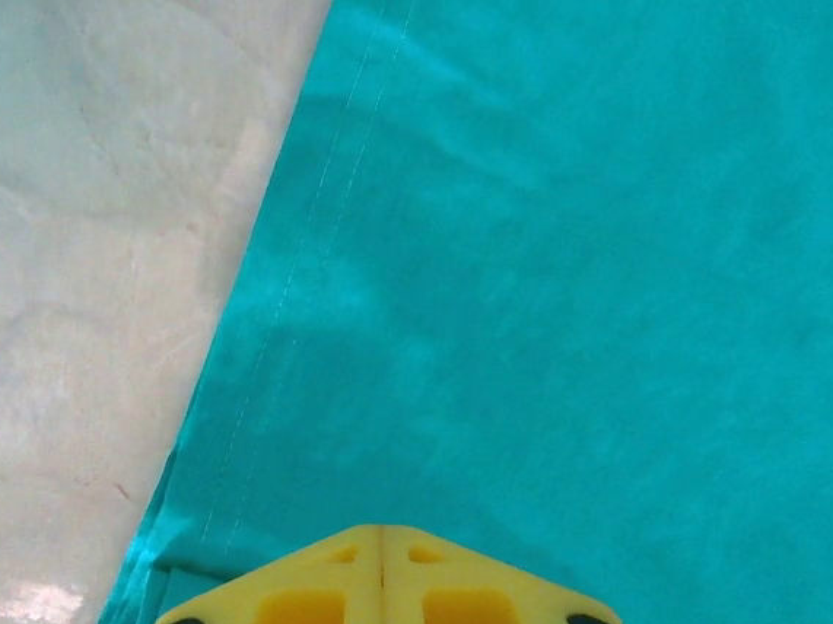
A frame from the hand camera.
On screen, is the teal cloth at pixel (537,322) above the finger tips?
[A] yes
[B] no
[A]

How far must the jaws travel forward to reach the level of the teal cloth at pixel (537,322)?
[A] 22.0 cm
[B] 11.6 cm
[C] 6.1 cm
[C]

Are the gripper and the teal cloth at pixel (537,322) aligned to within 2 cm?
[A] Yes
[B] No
[B]

